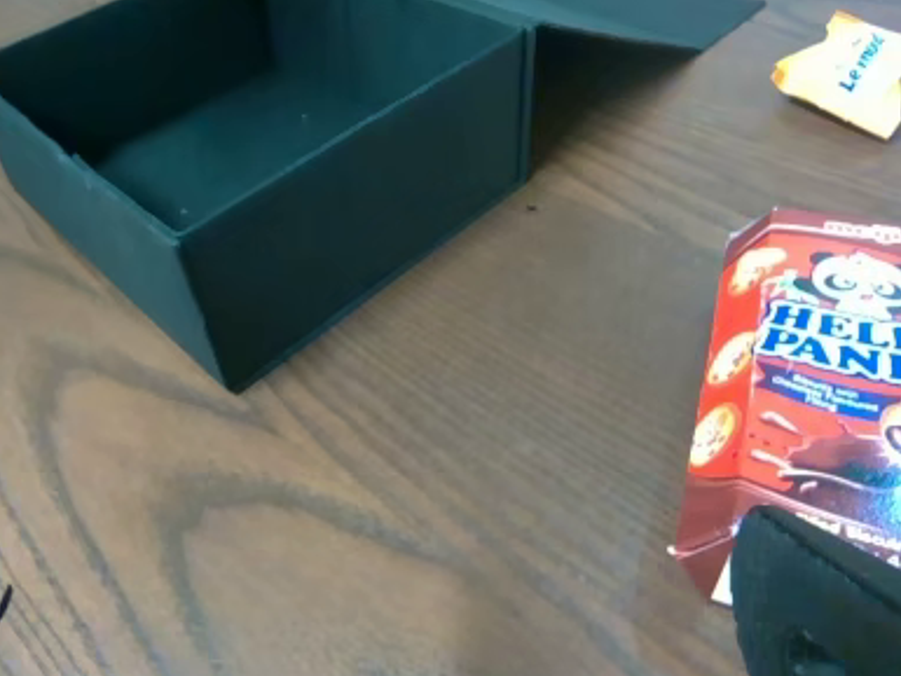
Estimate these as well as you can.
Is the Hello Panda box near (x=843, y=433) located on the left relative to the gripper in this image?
nope
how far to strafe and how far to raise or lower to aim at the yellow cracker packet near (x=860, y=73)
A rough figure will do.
10 inches to the right; 1 inch up
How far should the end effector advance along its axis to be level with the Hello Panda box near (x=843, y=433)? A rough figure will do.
4 inches
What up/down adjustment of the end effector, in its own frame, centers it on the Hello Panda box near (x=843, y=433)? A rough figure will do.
2 inches down
